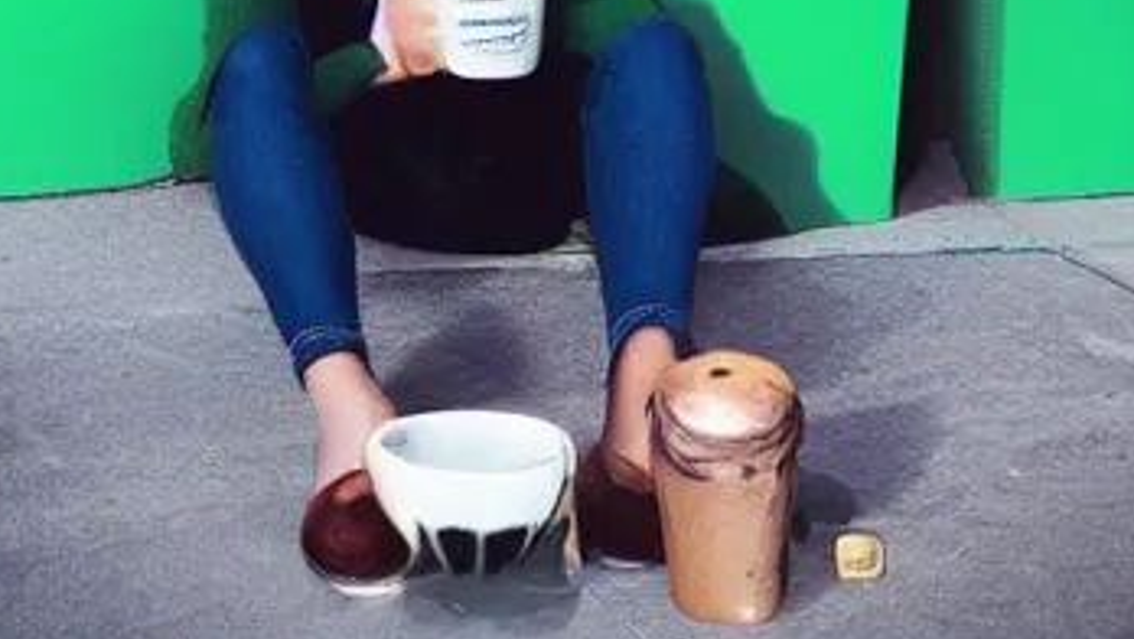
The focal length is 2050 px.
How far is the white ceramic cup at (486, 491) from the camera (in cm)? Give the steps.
Edge pixels: (365, 470), (577, 470)
True span ≈ 18.8 cm
Span in the image = 577 − 365 = 212 px
Depth = focal length × true span ÷ span in the image = 2050 × 18.8 ÷ 212 = 181.8 cm
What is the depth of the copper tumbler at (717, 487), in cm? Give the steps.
Edge pixels: (726, 350), (726, 625)
True span ≈ 24.4 cm
Span in the image = 625 − 350 = 275 px
Depth = focal length × true span ÷ span in the image = 2050 × 24.4 ÷ 275 = 181.9 cm
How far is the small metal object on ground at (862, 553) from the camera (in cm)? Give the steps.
Edge pixels: (833, 556), (885, 556)
True span ≈ 5.0 cm
Span in the image = 885 − 833 = 52 px
Depth = focal length × true span ÷ span in the image = 2050 × 5.0 ÷ 52 = 197.1 cm
